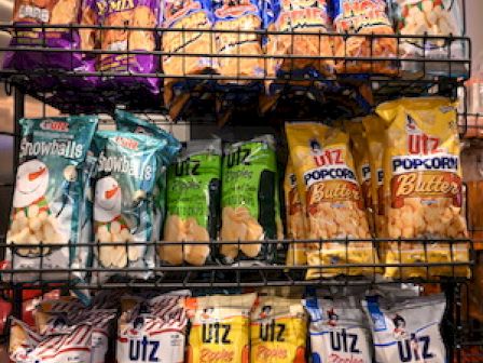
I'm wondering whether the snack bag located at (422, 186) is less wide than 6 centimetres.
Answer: No.
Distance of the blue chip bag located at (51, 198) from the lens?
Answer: Looks like 115.2 centimetres.
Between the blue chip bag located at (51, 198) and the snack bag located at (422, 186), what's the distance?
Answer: Somewhere around 55.6 centimetres.
